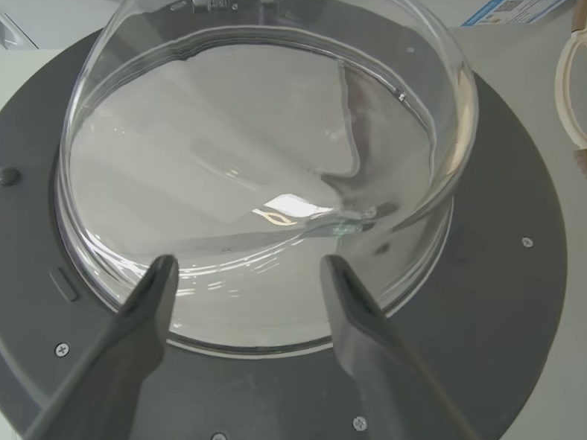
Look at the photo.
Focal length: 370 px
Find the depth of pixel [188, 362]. about 7.7 in
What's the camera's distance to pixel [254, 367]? about 7.8 in
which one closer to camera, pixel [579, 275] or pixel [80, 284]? pixel [80, 284]
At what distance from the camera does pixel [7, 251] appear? about 7.7 in
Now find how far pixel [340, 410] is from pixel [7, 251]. about 8.3 in
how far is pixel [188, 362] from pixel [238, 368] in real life about 1.1 in
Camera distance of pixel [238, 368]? about 7.8 in
